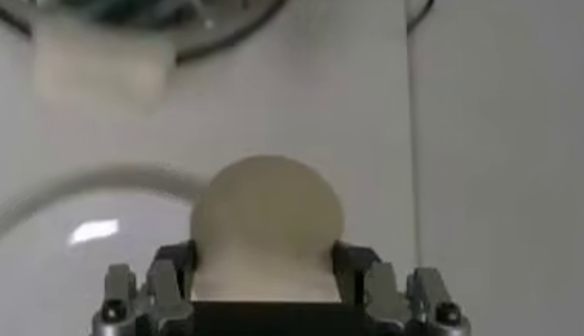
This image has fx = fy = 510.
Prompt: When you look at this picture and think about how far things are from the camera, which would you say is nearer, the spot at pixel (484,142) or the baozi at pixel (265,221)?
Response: The baozi at pixel (265,221)

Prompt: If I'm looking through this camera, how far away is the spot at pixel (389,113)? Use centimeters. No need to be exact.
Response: About 58 centimeters

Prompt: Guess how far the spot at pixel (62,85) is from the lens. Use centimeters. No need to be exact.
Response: About 28 centimeters

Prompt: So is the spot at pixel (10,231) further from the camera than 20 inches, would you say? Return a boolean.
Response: False

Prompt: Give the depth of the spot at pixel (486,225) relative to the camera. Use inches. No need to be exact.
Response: About 24 inches

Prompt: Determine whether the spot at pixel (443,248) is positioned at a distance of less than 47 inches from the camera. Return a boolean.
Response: True

